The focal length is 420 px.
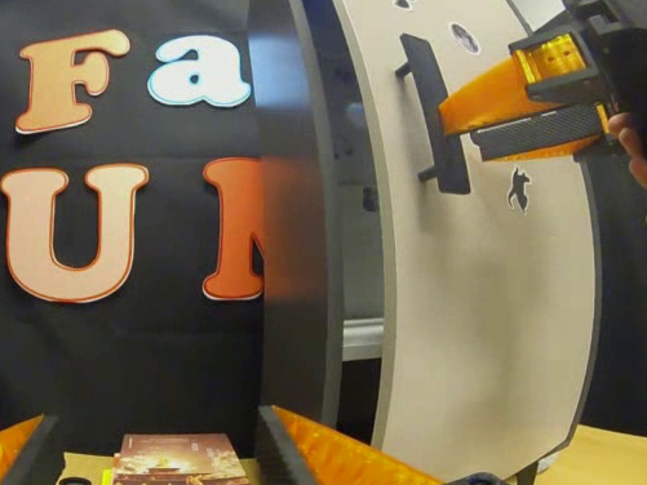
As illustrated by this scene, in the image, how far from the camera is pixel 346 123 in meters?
0.720

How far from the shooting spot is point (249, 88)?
2.708 ft

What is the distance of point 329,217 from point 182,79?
2.059 feet

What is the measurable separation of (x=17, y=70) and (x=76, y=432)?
948mm

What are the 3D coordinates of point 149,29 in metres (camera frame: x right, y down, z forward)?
(-0.371, -0.593, 0.808)

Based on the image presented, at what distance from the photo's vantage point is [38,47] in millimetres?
693

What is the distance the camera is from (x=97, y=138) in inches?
27.93

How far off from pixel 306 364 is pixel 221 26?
0.892m

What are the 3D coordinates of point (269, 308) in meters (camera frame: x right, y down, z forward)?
(-0.080, 0.115, 0.625)

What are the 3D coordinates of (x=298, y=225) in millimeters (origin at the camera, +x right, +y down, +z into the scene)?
(-28, -22, 469)

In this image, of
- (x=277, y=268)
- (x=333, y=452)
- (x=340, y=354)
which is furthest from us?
(x=277, y=268)

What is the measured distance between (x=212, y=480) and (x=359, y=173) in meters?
0.576

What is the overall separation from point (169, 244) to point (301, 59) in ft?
1.562

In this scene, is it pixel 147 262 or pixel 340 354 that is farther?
pixel 147 262

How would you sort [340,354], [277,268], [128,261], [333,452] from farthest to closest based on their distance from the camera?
[128,261] > [277,268] > [340,354] > [333,452]

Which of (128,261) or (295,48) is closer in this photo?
(295,48)

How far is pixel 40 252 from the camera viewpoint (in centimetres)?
64.9

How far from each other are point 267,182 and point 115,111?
0.401 m

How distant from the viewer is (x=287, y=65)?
45.7cm

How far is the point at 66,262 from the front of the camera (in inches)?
26.19

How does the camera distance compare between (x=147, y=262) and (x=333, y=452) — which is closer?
(x=333, y=452)

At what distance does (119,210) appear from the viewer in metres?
0.699

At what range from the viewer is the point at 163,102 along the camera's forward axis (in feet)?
2.520
